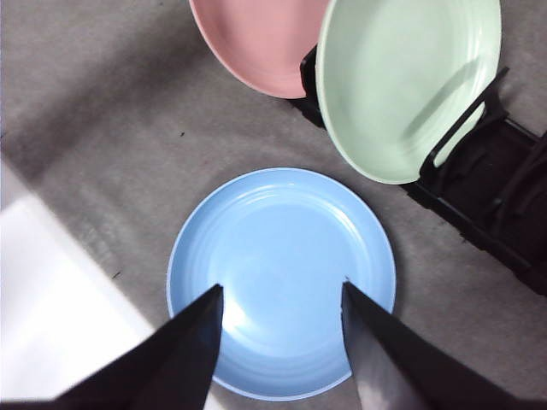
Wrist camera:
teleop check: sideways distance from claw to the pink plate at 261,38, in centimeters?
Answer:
1.9 left
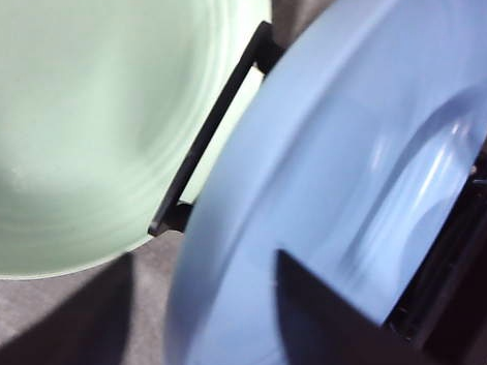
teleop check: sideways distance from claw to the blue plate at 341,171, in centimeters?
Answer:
5.0 right
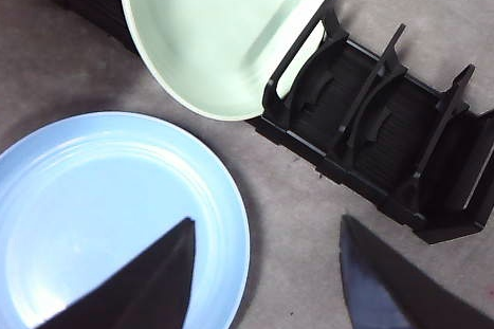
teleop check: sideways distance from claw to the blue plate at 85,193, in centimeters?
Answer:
13.4 left
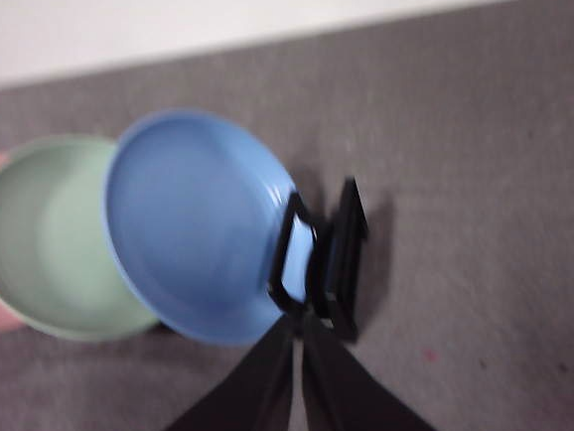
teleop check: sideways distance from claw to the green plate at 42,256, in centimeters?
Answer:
21.9 left
